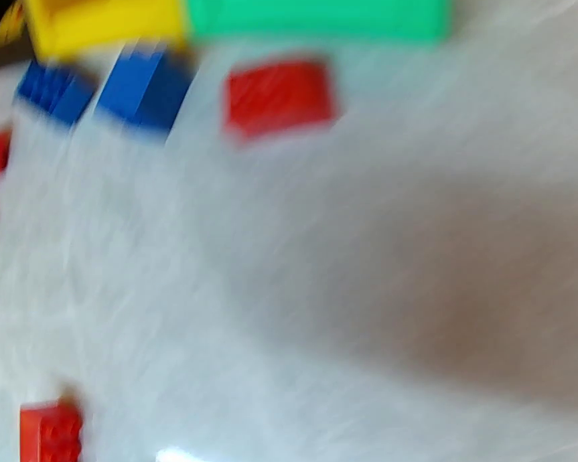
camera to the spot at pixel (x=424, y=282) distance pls 17 centimeters
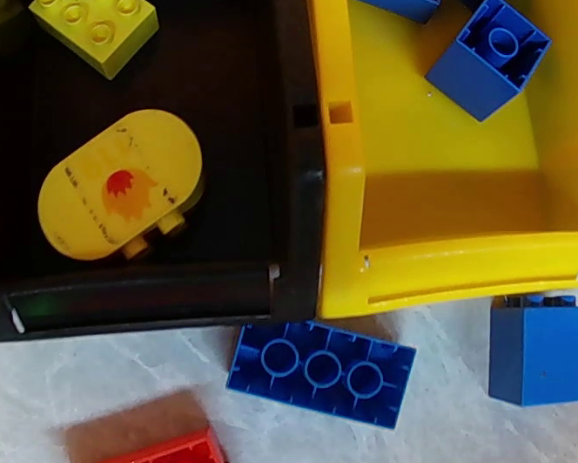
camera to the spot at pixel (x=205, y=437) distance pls 20 centimeters
